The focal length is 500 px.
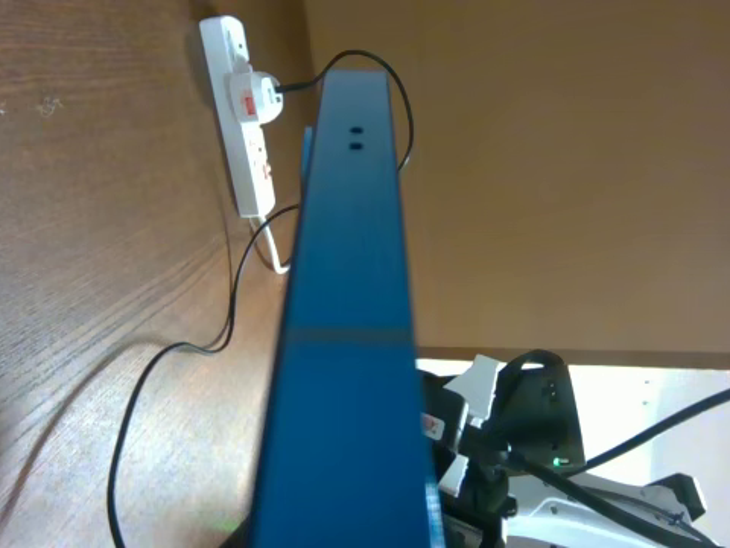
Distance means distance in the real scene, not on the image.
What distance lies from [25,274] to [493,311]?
0.806 metres

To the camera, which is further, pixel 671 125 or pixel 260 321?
pixel 671 125

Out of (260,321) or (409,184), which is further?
(409,184)

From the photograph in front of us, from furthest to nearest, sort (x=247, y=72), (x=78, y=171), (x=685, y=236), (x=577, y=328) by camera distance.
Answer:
(x=577, y=328) → (x=685, y=236) → (x=247, y=72) → (x=78, y=171)

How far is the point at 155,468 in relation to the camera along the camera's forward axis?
38.8 cm

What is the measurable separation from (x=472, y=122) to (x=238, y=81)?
46.9 centimetres

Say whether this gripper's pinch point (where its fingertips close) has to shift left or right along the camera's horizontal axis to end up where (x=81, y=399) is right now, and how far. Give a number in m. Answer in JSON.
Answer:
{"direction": "left", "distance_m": 0.182}

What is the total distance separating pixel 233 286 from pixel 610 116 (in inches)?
25.89

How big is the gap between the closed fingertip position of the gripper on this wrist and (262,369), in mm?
519

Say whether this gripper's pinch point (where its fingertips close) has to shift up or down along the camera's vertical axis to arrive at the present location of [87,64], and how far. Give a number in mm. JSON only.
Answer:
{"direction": "up", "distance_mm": 178}

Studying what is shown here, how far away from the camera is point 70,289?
1.024 feet

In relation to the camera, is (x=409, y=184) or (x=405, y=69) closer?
(x=405, y=69)

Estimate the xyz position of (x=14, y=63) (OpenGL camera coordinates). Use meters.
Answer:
(-0.202, 0.121, -0.280)

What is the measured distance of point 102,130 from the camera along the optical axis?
1.145 ft

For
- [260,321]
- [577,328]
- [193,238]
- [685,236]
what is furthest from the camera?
[577,328]

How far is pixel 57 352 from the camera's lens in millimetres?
299

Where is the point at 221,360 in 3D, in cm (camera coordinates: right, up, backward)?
(-14.6, -8.7, -50.0)

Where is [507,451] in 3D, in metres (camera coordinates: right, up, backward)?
(0.080, -0.100, -0.277)

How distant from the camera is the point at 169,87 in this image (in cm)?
43.3

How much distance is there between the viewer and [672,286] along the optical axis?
0.873 meters

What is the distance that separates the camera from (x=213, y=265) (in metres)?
0.495

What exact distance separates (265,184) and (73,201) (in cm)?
26.8

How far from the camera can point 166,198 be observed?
0.419 metres

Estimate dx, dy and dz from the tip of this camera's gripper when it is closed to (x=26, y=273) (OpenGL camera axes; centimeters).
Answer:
(-19.4, 3.4, -18.7)

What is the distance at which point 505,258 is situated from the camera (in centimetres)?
91.0

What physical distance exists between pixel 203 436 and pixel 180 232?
190 millimetres

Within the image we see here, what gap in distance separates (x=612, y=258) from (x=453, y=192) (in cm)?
30.2
